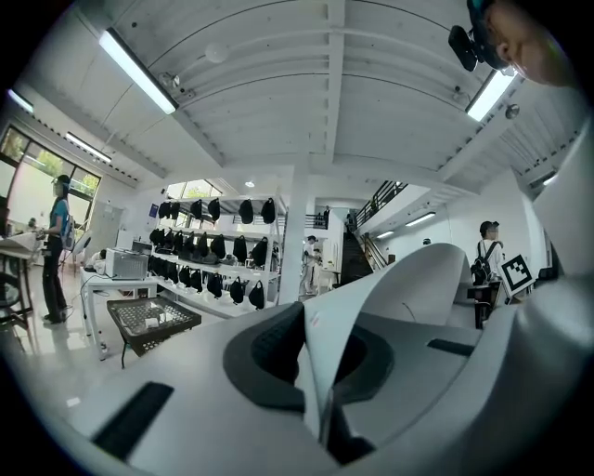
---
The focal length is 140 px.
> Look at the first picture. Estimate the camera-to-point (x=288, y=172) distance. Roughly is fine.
About 2.2 m
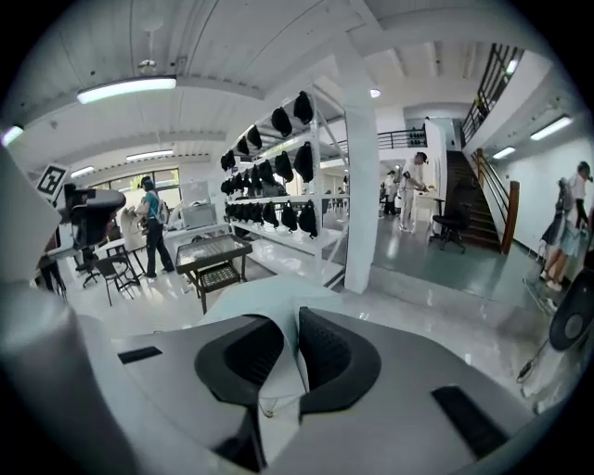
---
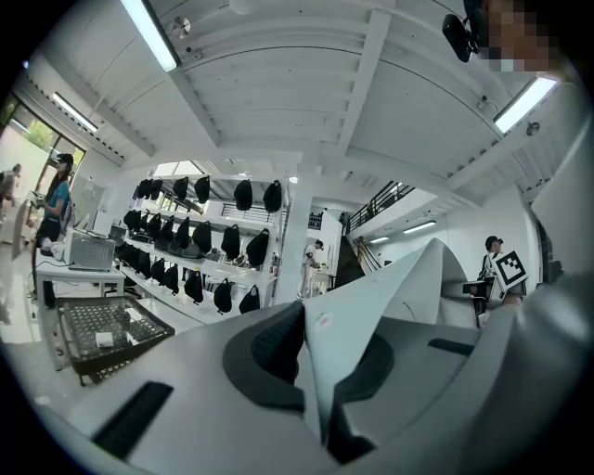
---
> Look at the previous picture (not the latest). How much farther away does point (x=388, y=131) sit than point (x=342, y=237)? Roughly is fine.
About 3.2 m
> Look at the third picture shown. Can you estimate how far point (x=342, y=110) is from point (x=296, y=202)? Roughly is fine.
About 1.2 m
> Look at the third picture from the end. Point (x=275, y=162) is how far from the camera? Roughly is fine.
About 2.1 m
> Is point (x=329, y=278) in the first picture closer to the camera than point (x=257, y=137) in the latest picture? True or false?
False
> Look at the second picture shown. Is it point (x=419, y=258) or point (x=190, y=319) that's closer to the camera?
Point (x=190, y=319)
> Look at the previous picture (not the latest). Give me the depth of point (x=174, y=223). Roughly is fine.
About 1.5 m
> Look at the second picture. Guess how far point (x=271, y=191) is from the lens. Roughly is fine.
About 1.7 m
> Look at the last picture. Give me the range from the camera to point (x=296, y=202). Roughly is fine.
About 1.6 m
